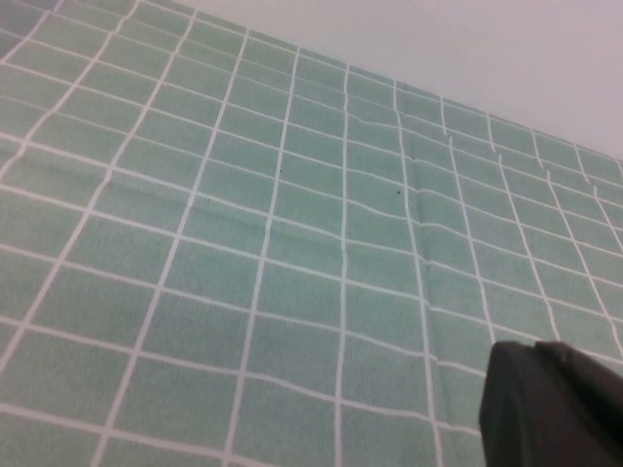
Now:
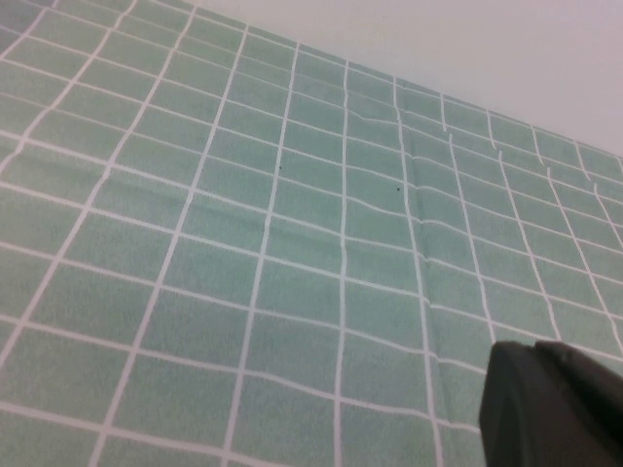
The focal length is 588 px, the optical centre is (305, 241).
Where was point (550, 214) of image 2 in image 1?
[550, 217]
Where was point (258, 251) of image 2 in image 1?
[259, 254]
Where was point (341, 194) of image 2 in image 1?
[341, 197]
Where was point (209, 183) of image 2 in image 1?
[210, 186]
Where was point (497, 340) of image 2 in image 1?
[497, 340]
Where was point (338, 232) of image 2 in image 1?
[338, 235]
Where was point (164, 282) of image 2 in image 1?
[166, 285]
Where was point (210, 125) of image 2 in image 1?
[211, 129]
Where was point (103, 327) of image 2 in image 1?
[104, 329]
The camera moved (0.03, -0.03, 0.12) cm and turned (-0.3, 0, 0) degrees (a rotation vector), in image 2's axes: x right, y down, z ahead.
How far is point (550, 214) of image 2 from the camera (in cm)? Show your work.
Match in image 1: (550, 217)
Lens distortion: small
Without the rotation = (550, 217) rotated by (0.3, 0, 0) degrees = (550, 214)
Parallax in x = 550 - 550 = 0 px, too small to triangulate
Depth by eye ≈ 55.9 cm
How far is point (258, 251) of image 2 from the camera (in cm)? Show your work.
Match in image 1: (259, 254)
Lens distortion: small
Without the rotation = (259, 254) rotated by (0.3, 0, 0) degrees = (259, 251)
Parallax in x = 259 - 258 = 1 px, too small to triangulate
Depth by eye ≈ 38.2 cm
